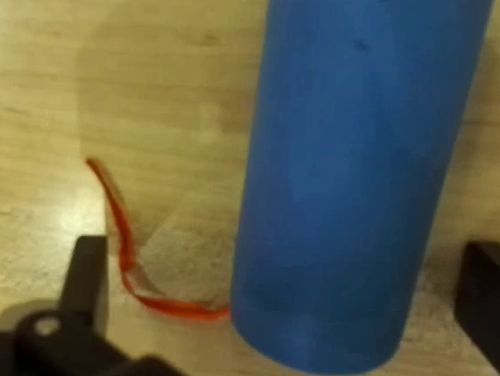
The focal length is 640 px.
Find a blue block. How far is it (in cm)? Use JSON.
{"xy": [374, 18], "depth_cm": 10.8}
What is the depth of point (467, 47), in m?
0.113
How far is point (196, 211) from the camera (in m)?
0.166
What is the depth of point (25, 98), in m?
0.161
